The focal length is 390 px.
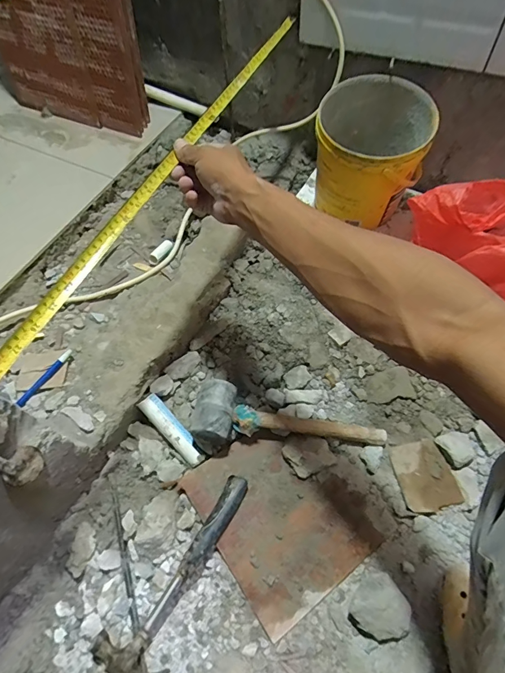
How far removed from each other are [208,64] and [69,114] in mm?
359

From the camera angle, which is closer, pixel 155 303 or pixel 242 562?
pixel 242 562

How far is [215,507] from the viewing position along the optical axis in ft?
1.837

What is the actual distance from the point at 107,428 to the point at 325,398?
1.169 feet

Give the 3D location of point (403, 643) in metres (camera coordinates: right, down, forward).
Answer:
(0.196, 0.398, 0.503)

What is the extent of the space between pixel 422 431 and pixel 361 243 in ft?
1.411

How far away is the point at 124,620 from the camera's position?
1.666ft

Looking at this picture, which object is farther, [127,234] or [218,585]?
[127,234]

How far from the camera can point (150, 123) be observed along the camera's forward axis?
897 mm

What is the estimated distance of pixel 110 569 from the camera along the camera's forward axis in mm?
539

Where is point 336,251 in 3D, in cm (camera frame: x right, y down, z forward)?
(7.3, -7.5, 34.0)

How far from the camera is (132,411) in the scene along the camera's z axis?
61.2cm

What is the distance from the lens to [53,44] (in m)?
0.795

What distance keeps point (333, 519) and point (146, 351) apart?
39.0 centimetres

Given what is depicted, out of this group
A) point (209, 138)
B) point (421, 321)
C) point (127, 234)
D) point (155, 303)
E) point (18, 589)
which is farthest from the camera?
point (209, 138)

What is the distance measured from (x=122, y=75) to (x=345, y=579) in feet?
3.222

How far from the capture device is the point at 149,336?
0.655 meters

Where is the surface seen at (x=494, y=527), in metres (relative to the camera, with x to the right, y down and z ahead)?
(0.157, 0.124, 0.253)

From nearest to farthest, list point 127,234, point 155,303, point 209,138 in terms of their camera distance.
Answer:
point 155,303 < point 127,234 < point 209,138

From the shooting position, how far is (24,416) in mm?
450

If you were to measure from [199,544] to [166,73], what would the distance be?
947 mm

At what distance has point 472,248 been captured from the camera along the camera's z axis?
56.9 centimetres

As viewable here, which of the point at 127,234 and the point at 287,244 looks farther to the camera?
the point at 127,234
